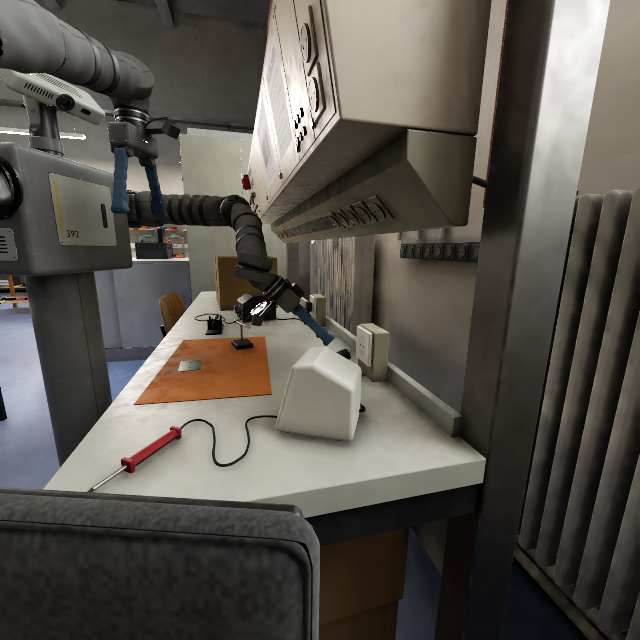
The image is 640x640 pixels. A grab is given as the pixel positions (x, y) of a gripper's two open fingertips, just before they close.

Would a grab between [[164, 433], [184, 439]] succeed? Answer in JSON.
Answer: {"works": false, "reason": "off_balance"}

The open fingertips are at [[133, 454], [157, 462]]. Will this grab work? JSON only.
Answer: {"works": true}

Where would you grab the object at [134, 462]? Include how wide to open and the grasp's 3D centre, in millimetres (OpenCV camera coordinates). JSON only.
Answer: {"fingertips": [[145, 444], [178, 449]], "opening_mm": 59, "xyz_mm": [-253, 203, 512]}

